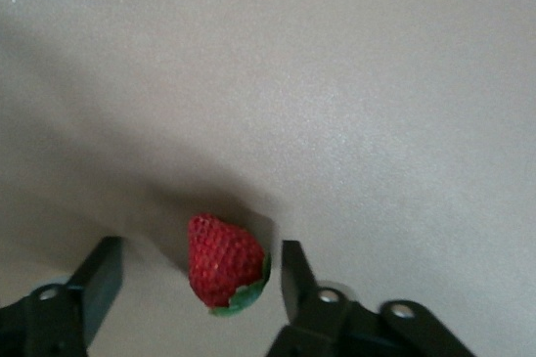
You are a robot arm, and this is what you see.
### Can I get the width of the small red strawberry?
About 3.0 cm

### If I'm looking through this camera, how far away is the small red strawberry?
About 13.5 cm

